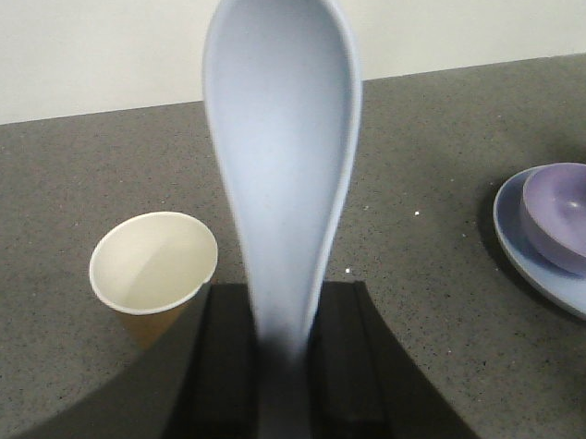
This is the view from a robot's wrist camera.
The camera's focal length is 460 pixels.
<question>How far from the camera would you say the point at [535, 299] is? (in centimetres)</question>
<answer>45.9 cm</answer>
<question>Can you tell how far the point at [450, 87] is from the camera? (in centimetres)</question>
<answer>72.0 cm</answer>
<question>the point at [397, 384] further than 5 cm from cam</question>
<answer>yes</answer>
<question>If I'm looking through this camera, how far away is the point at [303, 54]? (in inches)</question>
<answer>4.2 in</answer>
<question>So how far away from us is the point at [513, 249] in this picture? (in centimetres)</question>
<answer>46.7 cm</answer>
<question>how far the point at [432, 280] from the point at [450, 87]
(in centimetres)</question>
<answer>38.1 cm</answer>
